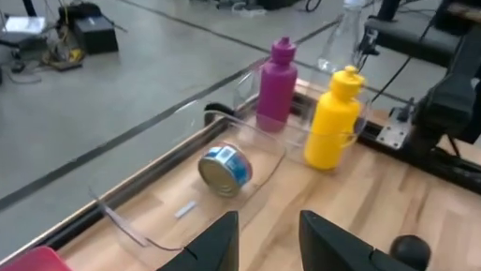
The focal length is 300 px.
Operator: How far forward, along the gripper's axis, is the yellow bottle from the tips of the jaws? Give it in millimeters.
Robot: 420 mm
Operator: State whether the yellow bottle appears left or right of the gripper.
Robot: right
